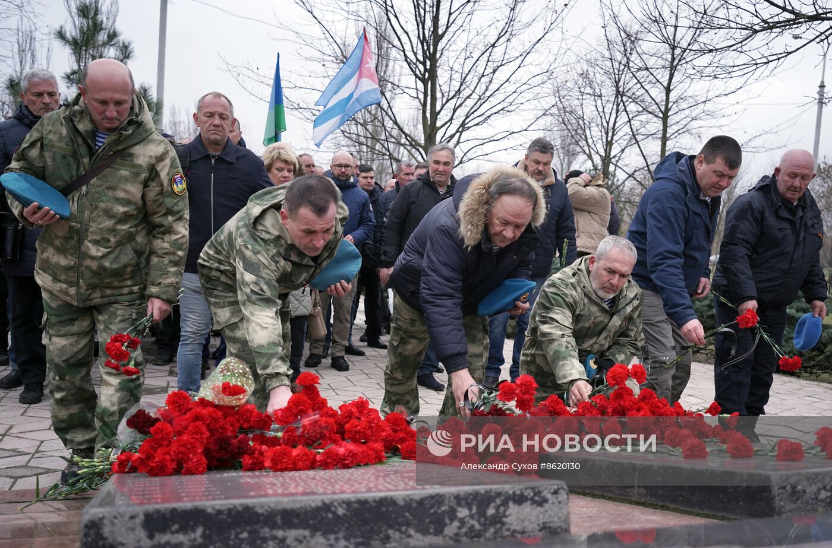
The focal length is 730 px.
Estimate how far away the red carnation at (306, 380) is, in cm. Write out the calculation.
Opposite edges: (295, 382), (320, 378)
Physical size ≈ 10.3 cm
Size in the image = sqrt((320 - 295)^2 + (382 - 378)^2) = 25 px
Depth = focal length * physical size / size in the image = 730 * 10.3 / 25 = 300.8 cm
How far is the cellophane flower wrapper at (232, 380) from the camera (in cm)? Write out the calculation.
Opposite edges: (200, 386), (254, 386)
Physical size ≈ 21.6 cm
Size in the image = 254 - 200 = 54 px
Depth = focal length * physical size / size in the image = 730 * 21.6 / 54 = 292.0 cm
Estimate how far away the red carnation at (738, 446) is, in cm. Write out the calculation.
Opposite edges: (726, 448), (753, 448)
Physical size ≈ 12.6 cm
Size in the image = 753 - 726 = 27 px
Depth = focal length * physical size / size in the image = 730 * 12.6 / 27 = 340.7 cm
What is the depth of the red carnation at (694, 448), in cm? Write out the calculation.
Opposite edges: (682, 452), (708, 452)
Physical size ≈ 11.6 cm
Size in the image = 708 - 682 = 26 px
Depth = focal length * physical size / size in the image = 730 * 11.6 / 26 = 325.7 cm
